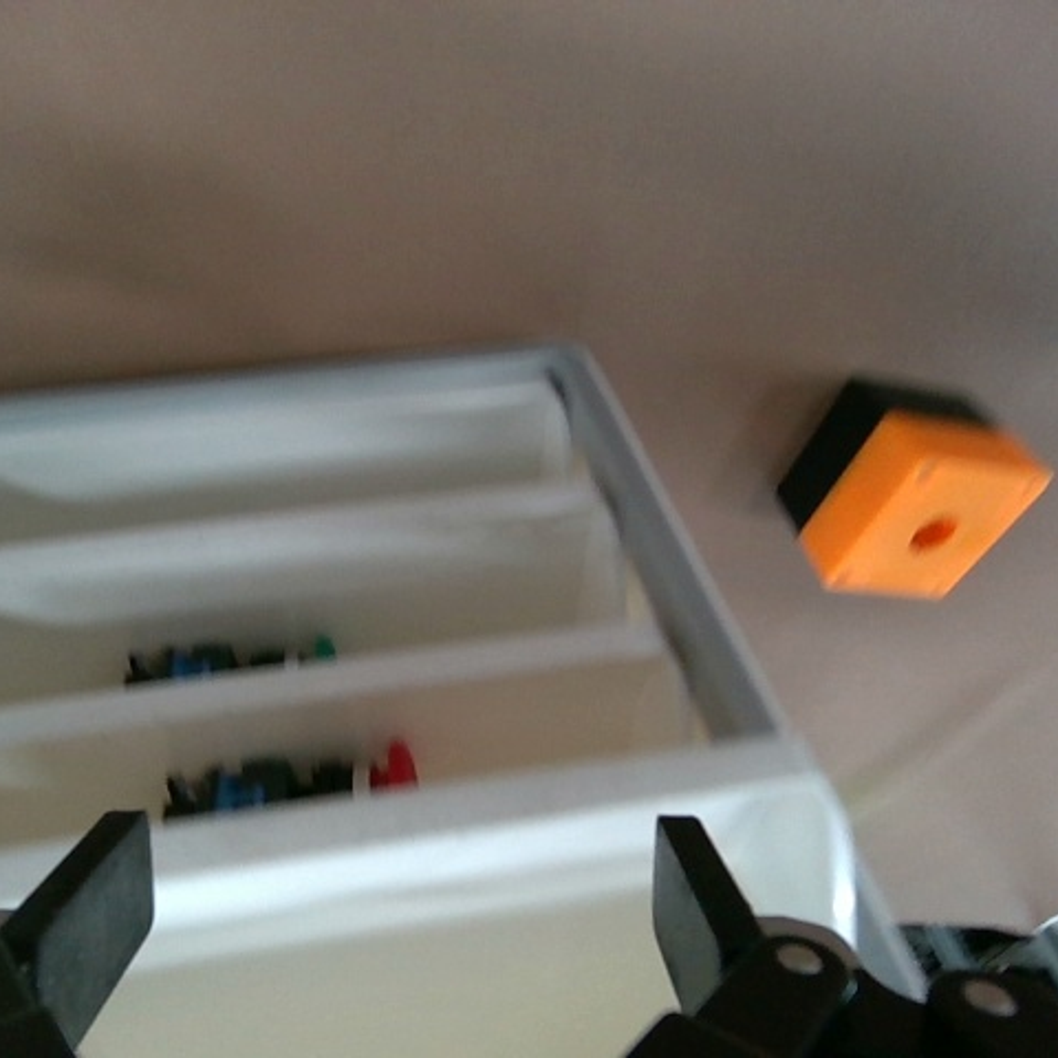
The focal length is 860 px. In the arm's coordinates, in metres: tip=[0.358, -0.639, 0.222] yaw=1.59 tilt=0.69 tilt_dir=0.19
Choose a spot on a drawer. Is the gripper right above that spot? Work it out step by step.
Drawer: at (298, 904)
Where the gripper would land: (340, 291)
Gap right in the picture ≈ -0.025 m
Gap up in the picture ≈ -0.040 m
Picture right, in the arm's axes = (cos(yaw), sin(yaw)) = (cos(1.59), sin(1.59)) = (-0.019, 1.000)
Picture up, in the arm's axes = (-sin(yaw), cos(yaw)) = (-1.000, -0.019)
Move = gap right × picture right + gap up × picture up = -0.025 × (-0.019, 1.000) + (-0.040) × (-1.000, -0.019) = (0.040, -0.024) m
New position = tip + move = (0.358, -0.639) + (0.040, -0.024) = (0.398, -0.663) m
Length of the move = √(0.040² + (-0.024)²) = 0.047 m
Lined up (within 0.02 m)? 0.047 ≥ 0.02, so no
